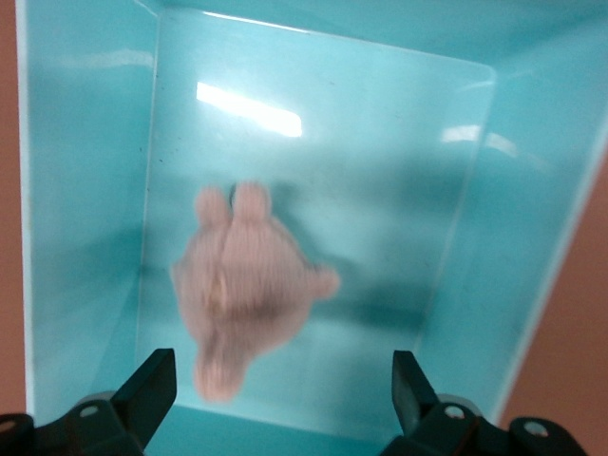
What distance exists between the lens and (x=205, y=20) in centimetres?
23.1

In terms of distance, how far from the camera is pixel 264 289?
20.9 centimetres

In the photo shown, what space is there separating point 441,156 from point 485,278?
0.087m

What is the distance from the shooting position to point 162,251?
0.895 ft

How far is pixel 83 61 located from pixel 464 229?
24.1cm

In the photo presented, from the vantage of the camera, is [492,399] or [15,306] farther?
[15,306]

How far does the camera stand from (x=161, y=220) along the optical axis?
0.267 metres

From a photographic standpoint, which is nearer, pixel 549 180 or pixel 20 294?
pixel 549 180

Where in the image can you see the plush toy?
[247,284]

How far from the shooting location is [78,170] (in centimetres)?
19.1

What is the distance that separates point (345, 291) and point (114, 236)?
0.163 m

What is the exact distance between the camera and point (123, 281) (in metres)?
0.258

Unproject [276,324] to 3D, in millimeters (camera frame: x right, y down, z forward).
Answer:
(-18, 54, 214)

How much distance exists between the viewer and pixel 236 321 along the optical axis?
208 mm

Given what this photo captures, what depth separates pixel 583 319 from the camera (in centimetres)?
27.4

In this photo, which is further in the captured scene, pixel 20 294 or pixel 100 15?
pixel 20 294

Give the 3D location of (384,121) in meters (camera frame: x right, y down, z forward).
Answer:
(0.051, -0.073, 0.243)
